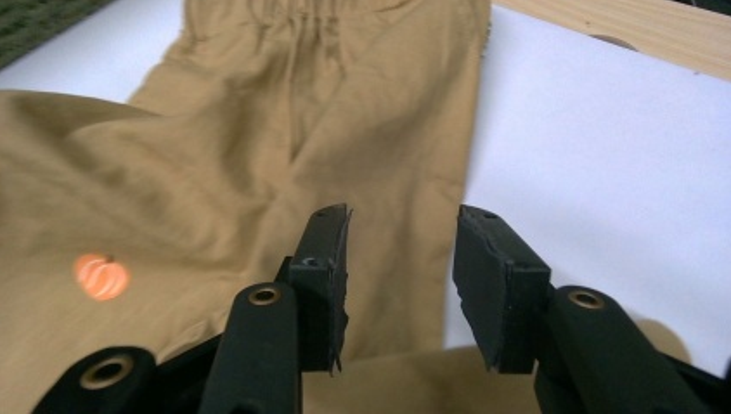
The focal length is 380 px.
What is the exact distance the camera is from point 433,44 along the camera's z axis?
0.212 metres

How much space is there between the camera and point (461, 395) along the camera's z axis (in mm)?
145

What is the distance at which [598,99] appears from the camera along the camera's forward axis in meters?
0.214

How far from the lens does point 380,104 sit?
19.4cm

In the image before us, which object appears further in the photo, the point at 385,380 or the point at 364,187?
the point at 364,187

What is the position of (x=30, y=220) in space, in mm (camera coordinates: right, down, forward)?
(-160, 7, 178)

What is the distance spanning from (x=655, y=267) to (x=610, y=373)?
0.147 meters

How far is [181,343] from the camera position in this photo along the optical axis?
0.168m

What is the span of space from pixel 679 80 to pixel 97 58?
1.289 feet

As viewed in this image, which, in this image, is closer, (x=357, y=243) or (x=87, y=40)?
(x=357, y=243)

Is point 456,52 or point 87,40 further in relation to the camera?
point 87,40

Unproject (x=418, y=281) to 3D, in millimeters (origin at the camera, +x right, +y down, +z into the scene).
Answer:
(24, 33, 169)

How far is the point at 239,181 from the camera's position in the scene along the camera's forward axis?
0.181 m

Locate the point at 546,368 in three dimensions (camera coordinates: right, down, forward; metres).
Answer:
(0.033, 0.029, 0.068)

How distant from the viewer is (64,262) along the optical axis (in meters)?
0.195

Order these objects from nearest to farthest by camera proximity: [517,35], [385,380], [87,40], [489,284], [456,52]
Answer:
[489,284], [385,380], [456,52], [517,35], [87,40]

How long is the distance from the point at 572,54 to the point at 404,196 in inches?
5.85

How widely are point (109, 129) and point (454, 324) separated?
0.182 metres

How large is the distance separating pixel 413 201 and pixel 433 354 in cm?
7.2

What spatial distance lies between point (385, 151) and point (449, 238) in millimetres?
55

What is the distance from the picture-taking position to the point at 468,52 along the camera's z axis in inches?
8.58

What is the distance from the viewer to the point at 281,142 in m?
0.192

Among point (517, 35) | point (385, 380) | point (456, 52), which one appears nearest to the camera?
point (385, 380)
